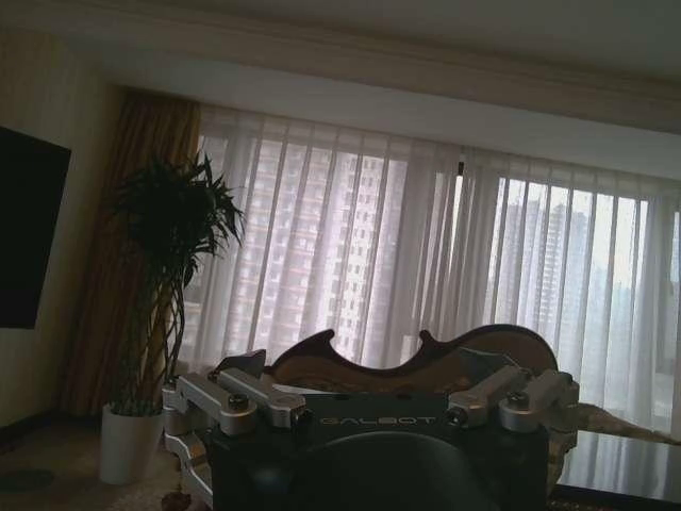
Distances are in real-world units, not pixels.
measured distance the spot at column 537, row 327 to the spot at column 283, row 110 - 2.29 meters
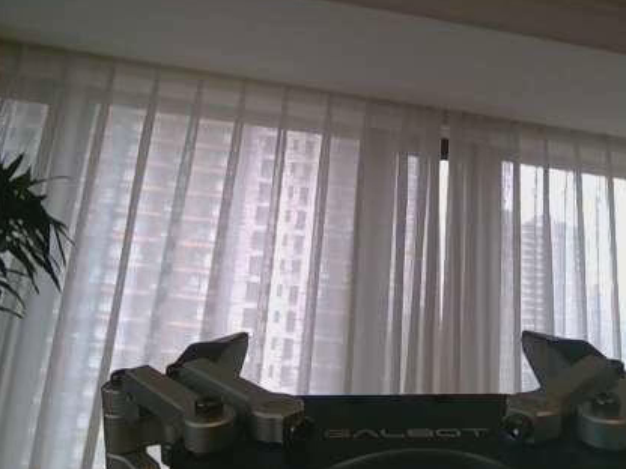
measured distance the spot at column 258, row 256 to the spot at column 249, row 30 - 0.89 meters
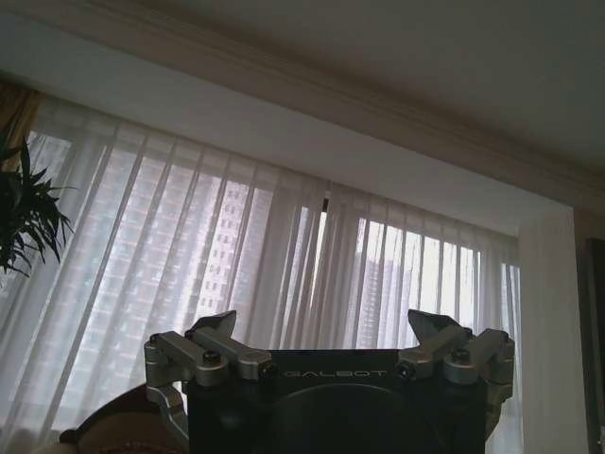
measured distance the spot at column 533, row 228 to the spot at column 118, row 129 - 2.80 meters
